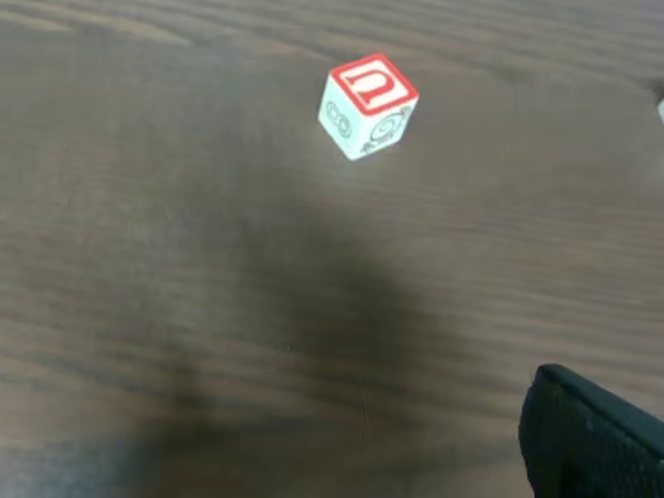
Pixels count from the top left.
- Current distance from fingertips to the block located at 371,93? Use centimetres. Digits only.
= 18.5
